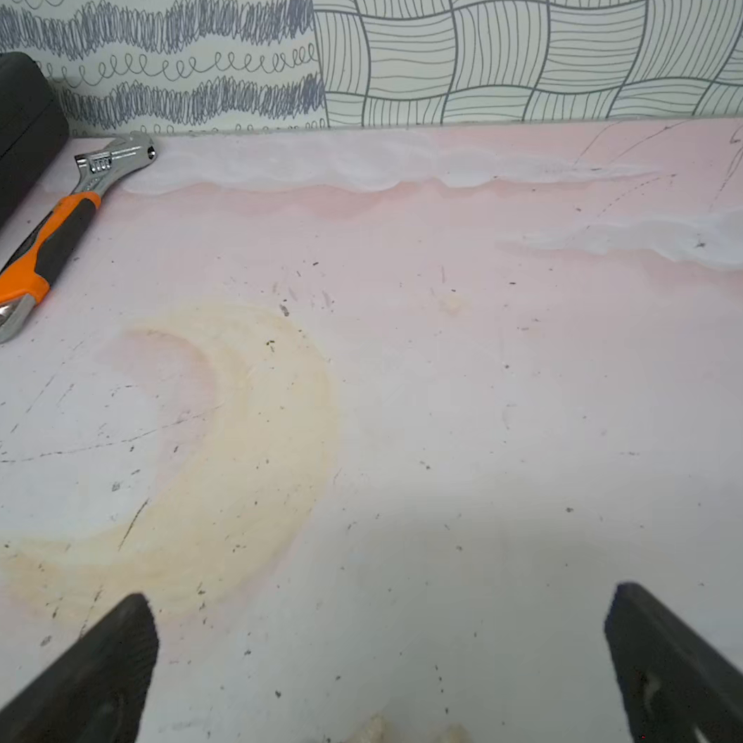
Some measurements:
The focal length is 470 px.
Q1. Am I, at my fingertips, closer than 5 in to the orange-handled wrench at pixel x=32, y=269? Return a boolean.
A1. false

